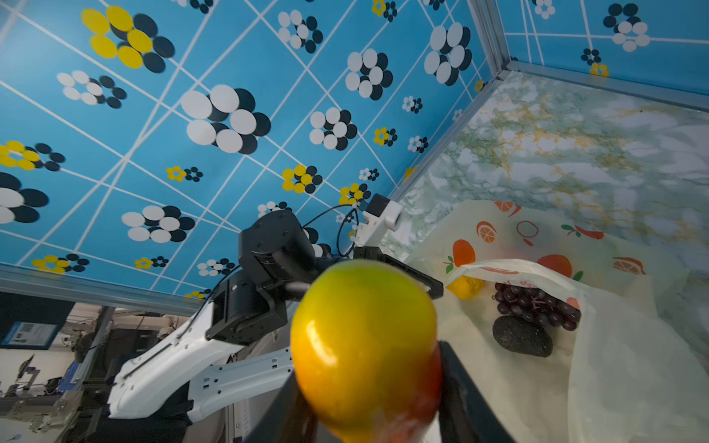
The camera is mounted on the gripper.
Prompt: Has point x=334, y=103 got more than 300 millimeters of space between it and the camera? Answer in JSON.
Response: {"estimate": true}

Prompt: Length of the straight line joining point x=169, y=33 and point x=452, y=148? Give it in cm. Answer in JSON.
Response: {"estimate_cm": 60.5}

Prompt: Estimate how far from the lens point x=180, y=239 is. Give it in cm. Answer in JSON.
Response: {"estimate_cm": 57.7}

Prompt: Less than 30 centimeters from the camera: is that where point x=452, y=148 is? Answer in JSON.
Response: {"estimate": false}

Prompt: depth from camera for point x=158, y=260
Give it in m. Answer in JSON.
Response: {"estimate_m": 0.581}

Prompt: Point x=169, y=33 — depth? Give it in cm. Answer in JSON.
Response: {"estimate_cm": 39.4}

